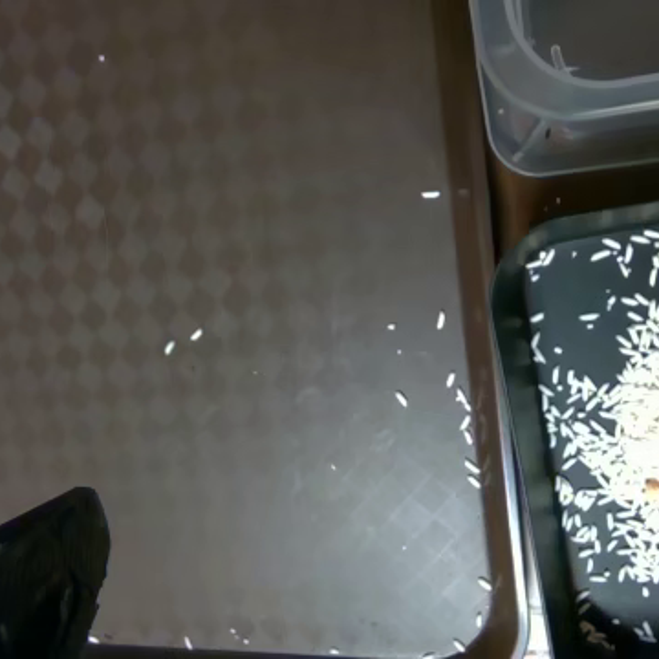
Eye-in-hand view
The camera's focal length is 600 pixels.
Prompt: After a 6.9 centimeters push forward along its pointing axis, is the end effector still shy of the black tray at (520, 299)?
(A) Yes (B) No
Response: (A) Yes

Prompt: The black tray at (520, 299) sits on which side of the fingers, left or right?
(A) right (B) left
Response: (A) right

